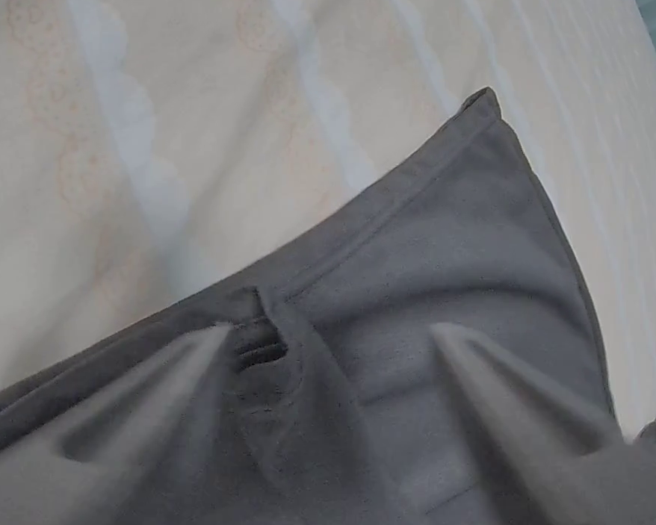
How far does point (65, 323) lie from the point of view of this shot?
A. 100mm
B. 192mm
A
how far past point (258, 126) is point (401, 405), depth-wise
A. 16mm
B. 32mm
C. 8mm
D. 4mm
B
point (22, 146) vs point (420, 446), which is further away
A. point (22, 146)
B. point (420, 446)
B
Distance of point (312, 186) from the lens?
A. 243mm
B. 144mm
B
